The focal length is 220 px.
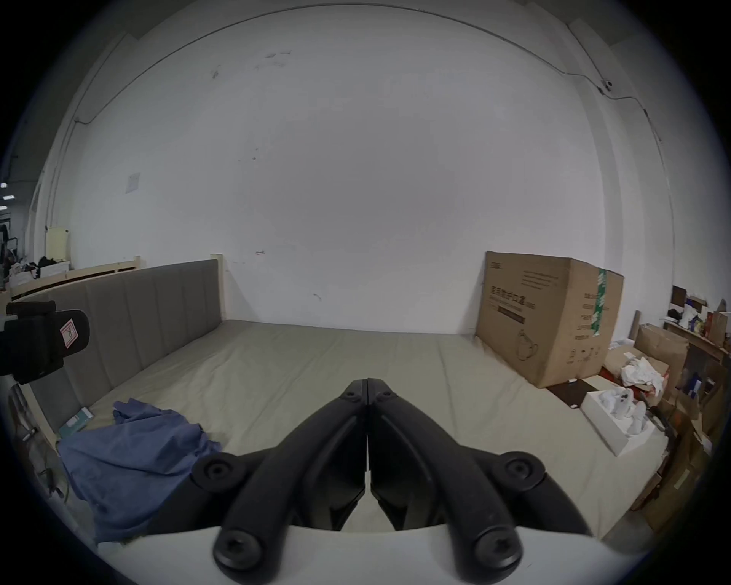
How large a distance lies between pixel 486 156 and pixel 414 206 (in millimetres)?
561

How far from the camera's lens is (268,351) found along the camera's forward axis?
2.650 ft

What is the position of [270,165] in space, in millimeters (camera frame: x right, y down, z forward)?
(-513, -690, 975)

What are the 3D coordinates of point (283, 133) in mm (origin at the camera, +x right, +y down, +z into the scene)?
(-453, -881, 934)

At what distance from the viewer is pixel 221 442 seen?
33.7cm

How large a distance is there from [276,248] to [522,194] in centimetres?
146.0

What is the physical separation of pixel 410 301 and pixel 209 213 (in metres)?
1.285

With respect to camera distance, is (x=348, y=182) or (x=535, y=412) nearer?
(x=535, y=412)

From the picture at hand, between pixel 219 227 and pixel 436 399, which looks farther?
pixel 219 227

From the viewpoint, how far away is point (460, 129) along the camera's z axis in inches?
36.11

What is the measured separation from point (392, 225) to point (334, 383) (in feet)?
2.578

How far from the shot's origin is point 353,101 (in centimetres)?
89.4

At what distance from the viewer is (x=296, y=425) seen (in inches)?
17.67

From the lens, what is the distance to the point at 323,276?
43.43 inches

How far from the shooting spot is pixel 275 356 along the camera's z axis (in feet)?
2.557

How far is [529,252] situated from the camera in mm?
1071

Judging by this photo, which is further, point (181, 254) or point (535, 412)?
point (181, 254)

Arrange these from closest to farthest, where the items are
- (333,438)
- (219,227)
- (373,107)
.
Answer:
1. (333,438)
2. (373,107)
3. (219,227)

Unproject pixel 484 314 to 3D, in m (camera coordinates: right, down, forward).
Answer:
(0.670, 0.119, 1.098)

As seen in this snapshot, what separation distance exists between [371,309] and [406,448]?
1080 millimetres

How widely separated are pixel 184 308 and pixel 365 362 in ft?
2.741

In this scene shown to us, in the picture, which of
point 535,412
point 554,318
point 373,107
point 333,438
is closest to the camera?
point 333,438

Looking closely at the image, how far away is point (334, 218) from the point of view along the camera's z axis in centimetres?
104.5
